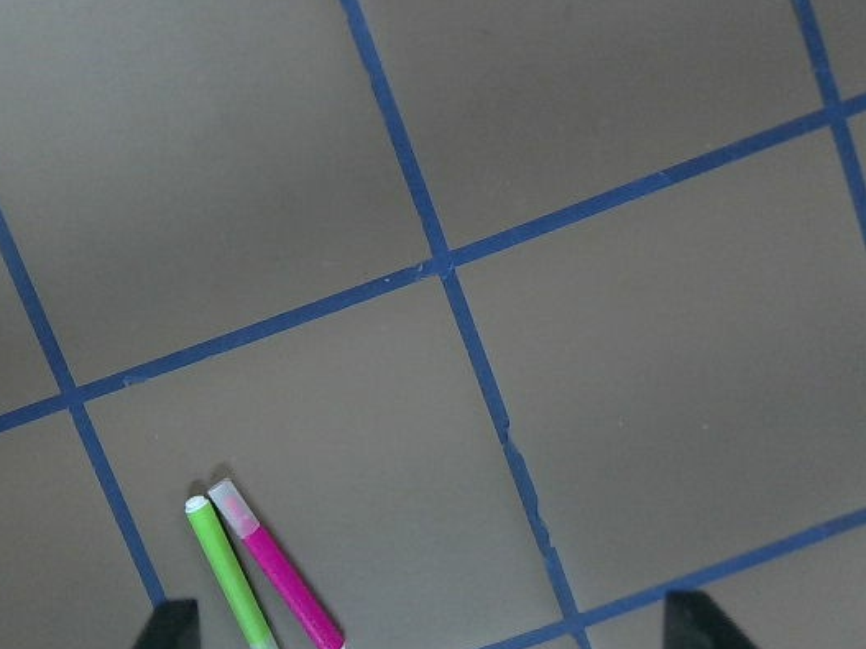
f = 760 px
would 17 centimetres of forward travel leave the gripper short of the bright pink plastic pen

yes

In order to align with the bright pink plastic pen, should the arm translate left or right?

left

